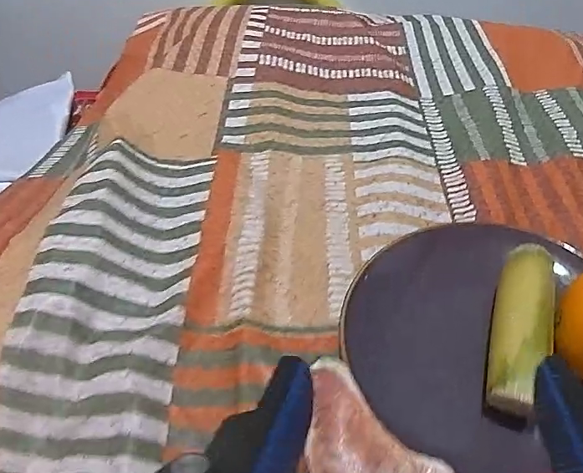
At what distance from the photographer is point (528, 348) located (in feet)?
0.800

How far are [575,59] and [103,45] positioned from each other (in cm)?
125.6

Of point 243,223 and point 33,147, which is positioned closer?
point 243,223

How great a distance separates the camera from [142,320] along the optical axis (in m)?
0.304

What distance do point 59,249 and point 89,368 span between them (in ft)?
0.290

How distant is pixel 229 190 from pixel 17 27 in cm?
132.0

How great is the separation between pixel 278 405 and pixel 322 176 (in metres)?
0.338

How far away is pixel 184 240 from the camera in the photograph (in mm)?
362

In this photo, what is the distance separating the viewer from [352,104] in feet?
1.646

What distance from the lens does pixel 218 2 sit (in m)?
1.250

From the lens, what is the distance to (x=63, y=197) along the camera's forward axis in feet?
1.219

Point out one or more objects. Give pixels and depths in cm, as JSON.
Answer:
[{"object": "peeled pomelo segment", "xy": [379, 470], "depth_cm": 21.6}]

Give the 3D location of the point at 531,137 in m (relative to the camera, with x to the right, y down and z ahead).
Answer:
(0.231, -0.099, 0.456)

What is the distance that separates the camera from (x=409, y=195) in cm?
39.6

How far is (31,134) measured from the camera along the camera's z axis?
2.300 feet

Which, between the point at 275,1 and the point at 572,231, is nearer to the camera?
the point at 572,231

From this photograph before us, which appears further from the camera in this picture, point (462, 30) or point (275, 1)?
point (275, 1)

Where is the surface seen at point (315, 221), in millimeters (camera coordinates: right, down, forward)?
(18, -12, 383)
